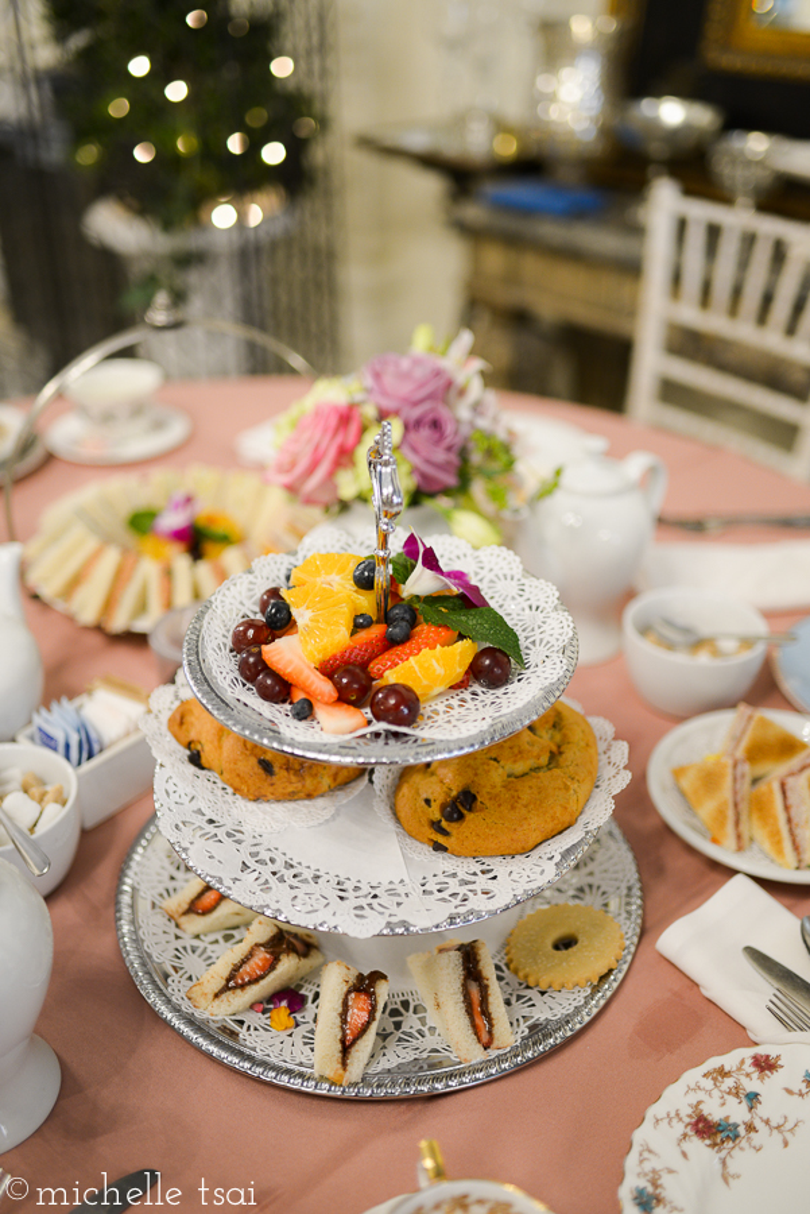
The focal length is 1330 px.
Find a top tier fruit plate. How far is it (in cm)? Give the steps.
Position in the image: (364, 611)
Opposite edges: (183, 652), (574, 636)
Apparent size = sqrt((574 - 183)**2 + (652 - 636)**2) = 391 px
Actual size ~ 22.3 cm
Distance from the camera = focal length * actual size / apparent size = 1330 * 22.3 / 391 = 75.9 cm
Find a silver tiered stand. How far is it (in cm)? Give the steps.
Position in the image: (402, 935)
Opposite edges: (159, 811), (607, 1000)
Apparent size = sqrt((607 - 159)**2 + (1000 - 811)**2) = 486 px
Actual size ~ 28.7 cm
Distance from the camera = focal length * actual size / apparent size = 1330 * 28.7 / 486 = 78.5 cm
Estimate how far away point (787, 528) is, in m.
1.312
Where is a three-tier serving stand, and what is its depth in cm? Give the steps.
Position in the image: (369, 845)
Opposite edges: (294, 1087), (461, 542)
Apparent size = sqrt((461 - 294)**2 + (1087 - 542)**2) = 570 px
Actual size ~ 33.4 cm
Distance from the camera = focal length * actual size / apparent size = 1330 * 33.4 / 570 = 77.9 cm
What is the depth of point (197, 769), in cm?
83.1
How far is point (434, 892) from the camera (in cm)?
75.4
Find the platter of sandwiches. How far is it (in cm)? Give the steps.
Position in the image: (148, 557)
Opposite edges: (24, 576), (318, 509)
Apparent size = sqrt((318 - 24)**2 + (576 - 509)**2) = 302 px
Actual size ~ 28.0 cm
Distance from the camera = focal length * actual size / apparent size = 1330 * 28.0 / 302 = 123.3 cm
